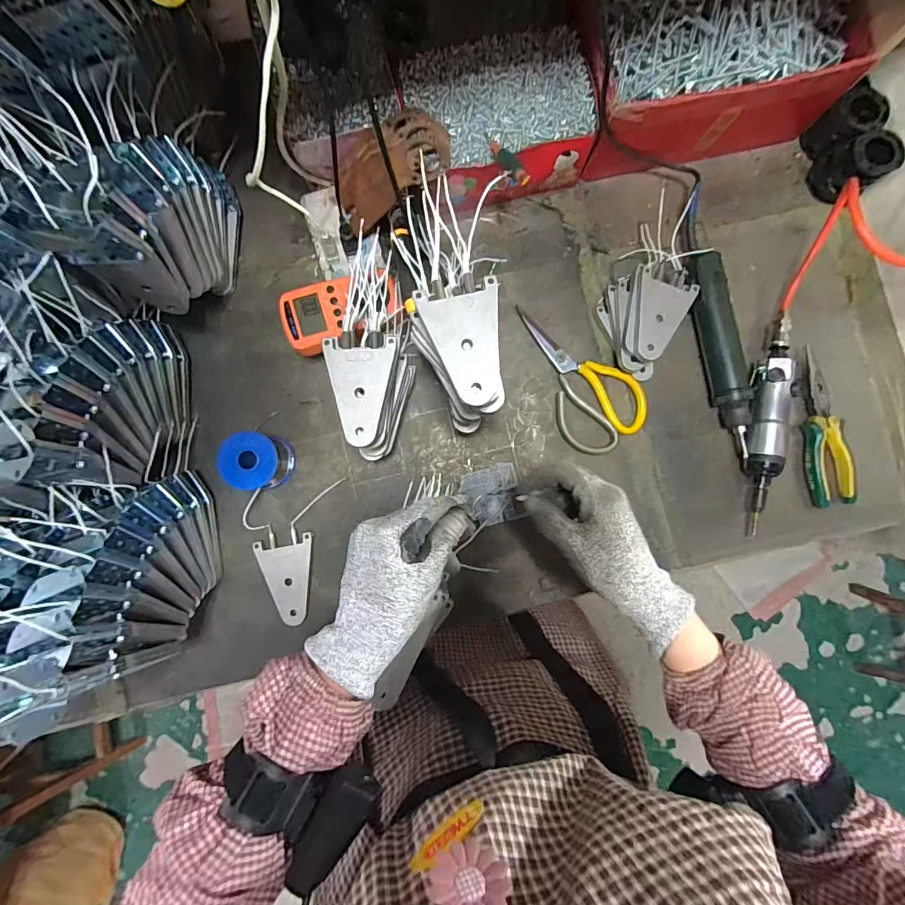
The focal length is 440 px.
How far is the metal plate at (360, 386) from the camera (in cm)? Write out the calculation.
Opposite edges: (360, 346), (360, 449)
Physical size across the line of sight ≈ 9.6 cm
Apparent size = 449 − 346 = 103 px
Distance = focal length × physical size ÷ apparent size = 440 × 9.6 ÷ 103 = 41.0 cm
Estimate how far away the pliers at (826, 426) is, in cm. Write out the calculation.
Opposite edges: (804, 349), (830, 505)
Physical size across the line of sight ≈ 19.6 cm
Apparent size = √((830 − 804)² + (505 − 349)²) = 158 px
Distance = focal length × physical size ÷ apparent size = 440 × 19.6 ÷ 158 = 54.6 cm
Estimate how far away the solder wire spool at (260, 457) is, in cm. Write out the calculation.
Opposite edges: (215, 461), (295, 461)
Physical size across the line of sight ≈ 9.2 cm
Apparent size = 295 − 215 = 80 px
Distance = focal length × physical size ÷ apparent size = 440 × 9.2 ÷ 80 = 50.6 cm
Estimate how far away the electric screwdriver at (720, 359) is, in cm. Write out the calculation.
Opposite edges: (702, 251), (745, 466)
Physical size across the line of sight ≈ 27.0 cm
Apparent size = √((745 − 702)² + (466 − 251)²) = 219 px
Distance = focal length × physical size ÷ apparent size = 440 × 27.0 ÷ 219 = 54.2 cm
